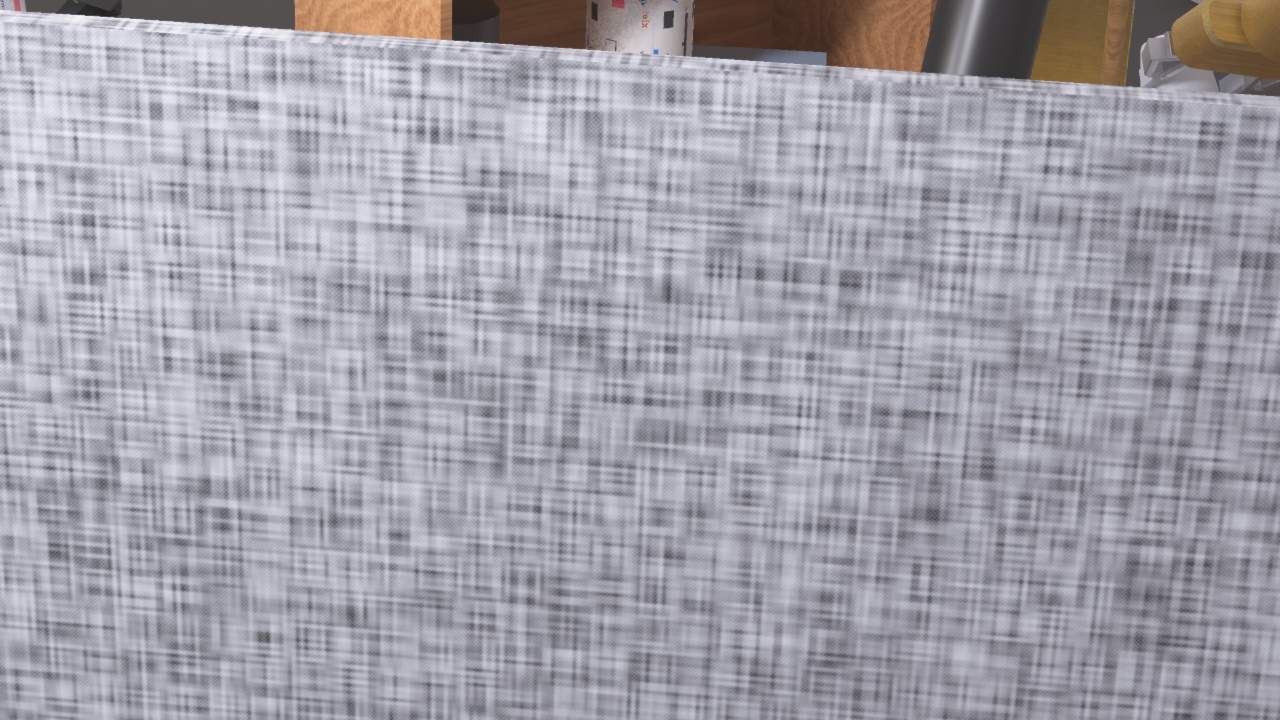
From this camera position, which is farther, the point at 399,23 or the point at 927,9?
the point at 927,9

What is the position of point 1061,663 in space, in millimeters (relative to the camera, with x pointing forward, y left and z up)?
(1690, -254, -183)

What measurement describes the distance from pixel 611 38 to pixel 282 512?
63.3 cm

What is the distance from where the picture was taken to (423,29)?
2025 millimetres

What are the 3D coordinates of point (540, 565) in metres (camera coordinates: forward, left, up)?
(1.698, 0.060, -0.124)

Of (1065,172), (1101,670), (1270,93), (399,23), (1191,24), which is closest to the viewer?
(1065,172)

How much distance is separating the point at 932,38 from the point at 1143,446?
48.3 centimetres

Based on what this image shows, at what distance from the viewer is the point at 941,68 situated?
1.995 metres

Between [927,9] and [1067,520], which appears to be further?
[927,9]

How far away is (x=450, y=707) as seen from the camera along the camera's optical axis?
1.747 m

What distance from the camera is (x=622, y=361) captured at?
1.636 meters

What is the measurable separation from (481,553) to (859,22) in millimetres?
851

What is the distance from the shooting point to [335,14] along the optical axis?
2.115 meters

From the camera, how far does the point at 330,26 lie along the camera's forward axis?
2125 mm

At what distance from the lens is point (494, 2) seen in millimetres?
2189

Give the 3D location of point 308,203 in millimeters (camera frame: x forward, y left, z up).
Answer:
(1614, 190, 90)

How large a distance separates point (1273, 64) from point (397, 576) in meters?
1.000

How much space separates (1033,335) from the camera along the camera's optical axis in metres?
1.603

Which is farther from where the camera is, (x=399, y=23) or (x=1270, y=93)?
(x=1270, y=93)

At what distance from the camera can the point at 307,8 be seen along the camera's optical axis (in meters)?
2.146

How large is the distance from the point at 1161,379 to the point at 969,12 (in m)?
0.461

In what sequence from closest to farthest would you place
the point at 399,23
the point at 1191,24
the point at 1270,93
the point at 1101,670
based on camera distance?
the point at 1101,670 < the point at 399,23 < the point at 1191,24 < the point at 1270,93

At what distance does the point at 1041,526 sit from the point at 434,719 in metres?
0.398
